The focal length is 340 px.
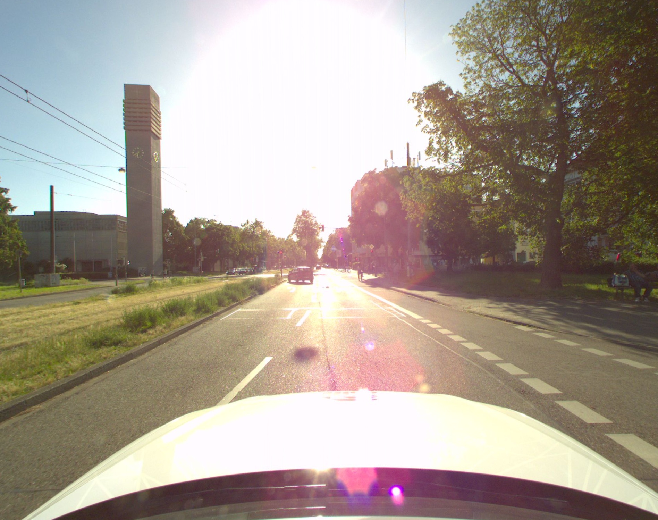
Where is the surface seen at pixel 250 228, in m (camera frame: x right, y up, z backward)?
(-17.21, 6.82, -75.20)

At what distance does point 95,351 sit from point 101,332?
1395 mm

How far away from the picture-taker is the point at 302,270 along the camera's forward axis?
3073cm

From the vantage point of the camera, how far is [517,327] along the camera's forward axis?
7545 mm

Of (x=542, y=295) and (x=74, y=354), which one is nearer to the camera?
(x=74, y=354)

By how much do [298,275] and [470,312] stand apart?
21.6 meters

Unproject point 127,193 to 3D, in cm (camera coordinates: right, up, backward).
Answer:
(-4166, 1350, -7210)

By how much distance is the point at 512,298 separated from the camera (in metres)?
12.3

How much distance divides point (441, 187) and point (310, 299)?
8623 millimetres

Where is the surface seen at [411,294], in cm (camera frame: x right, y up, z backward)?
(416, -174, -1673)

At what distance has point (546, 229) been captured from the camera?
13.7m

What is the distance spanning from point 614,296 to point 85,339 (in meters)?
14.8

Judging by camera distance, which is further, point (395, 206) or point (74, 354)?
point (395, 206)

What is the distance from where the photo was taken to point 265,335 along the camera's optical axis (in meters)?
7.20

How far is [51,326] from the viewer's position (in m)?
8.52

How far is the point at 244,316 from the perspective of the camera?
10.1 meters

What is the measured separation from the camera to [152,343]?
6.63 m

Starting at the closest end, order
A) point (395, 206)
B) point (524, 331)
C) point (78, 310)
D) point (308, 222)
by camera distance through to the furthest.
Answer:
1. point (524, 331)
2. point (78, 310)
3. point (395, 206)
4. point (308, 222)

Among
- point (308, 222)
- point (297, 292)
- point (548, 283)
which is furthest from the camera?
point (308, 222)

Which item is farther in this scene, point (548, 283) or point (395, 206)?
point (395, 206)

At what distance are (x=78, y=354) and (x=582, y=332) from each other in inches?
374

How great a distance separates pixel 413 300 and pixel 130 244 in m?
73.2

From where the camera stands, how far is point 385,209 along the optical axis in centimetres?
3907
